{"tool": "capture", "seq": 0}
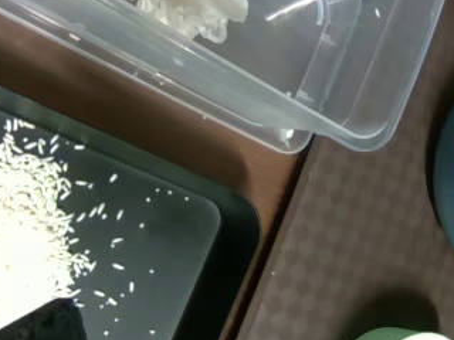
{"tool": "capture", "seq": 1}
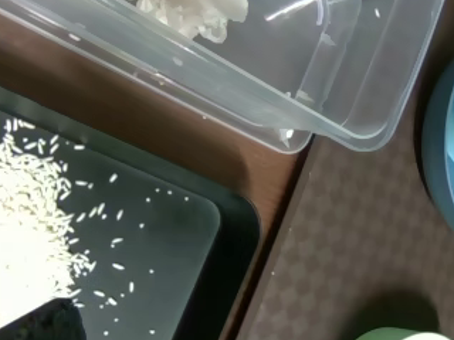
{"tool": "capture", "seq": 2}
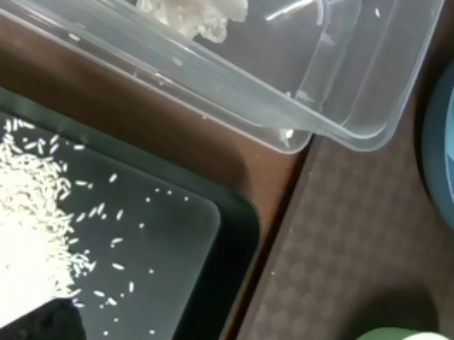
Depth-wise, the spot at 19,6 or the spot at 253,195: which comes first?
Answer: spot at 19,6
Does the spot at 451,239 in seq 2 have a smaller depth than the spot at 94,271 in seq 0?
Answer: no
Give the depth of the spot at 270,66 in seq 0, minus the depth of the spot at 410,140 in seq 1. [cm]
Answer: -5
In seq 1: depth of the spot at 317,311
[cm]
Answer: 34
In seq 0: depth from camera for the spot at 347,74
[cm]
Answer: 29
